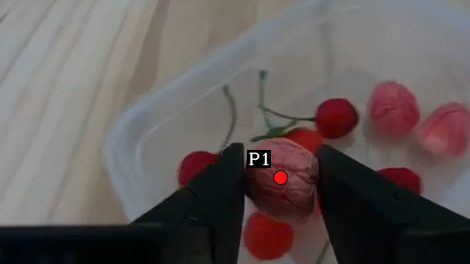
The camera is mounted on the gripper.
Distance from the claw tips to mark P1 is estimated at 15 mm.
